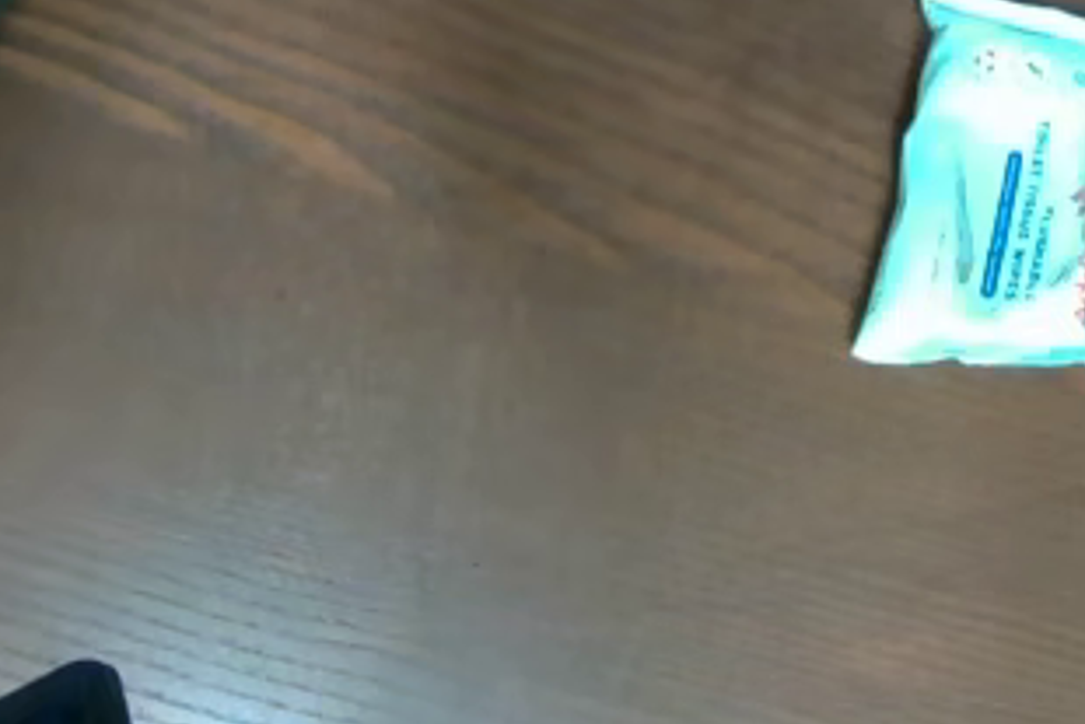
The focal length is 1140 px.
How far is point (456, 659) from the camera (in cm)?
34.4
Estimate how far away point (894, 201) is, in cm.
38.7
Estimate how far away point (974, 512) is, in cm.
38.6
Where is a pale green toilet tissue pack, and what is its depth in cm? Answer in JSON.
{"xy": [1044, 78], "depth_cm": 36.6}
